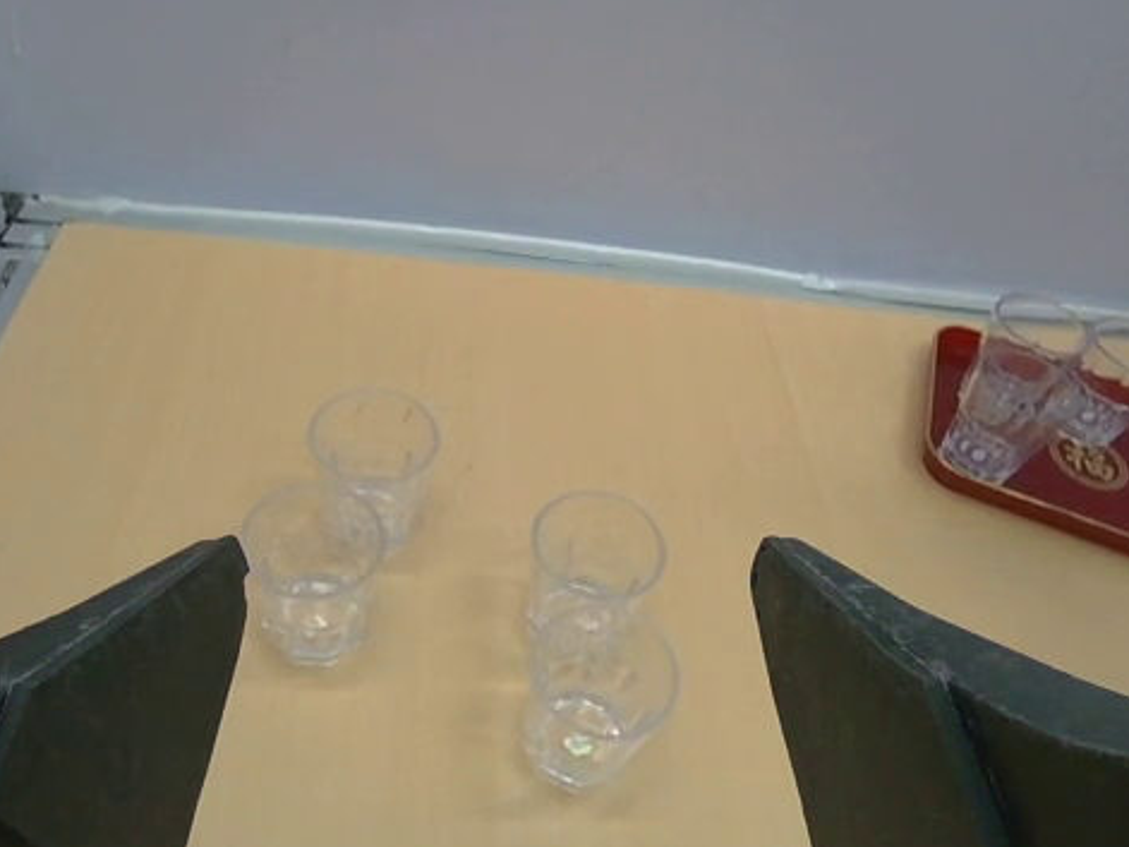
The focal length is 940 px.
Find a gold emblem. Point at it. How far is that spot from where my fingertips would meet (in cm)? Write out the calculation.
Where the fingertips would meet: at (499, 557), depth ~ 14.9 cm
Gold emblem: at (1096, 466), depth ~ 63.3 cm
Ahead = object depth - fingertip depth = 63.3 - 14.9 = 48.4 cm
Right of the fingertips ~ 38.7 cm
Down from the fingertips ~ -0.8 cm
Straight-line distance = sqrt(ahead**2 + right**2 + down**2) = sqrt(48.4**2 + 38.7**2 + (-0.8)**2) = 62.0 cm
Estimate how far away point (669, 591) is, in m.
0.51
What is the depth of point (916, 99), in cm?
64.2
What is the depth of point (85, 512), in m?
0.49
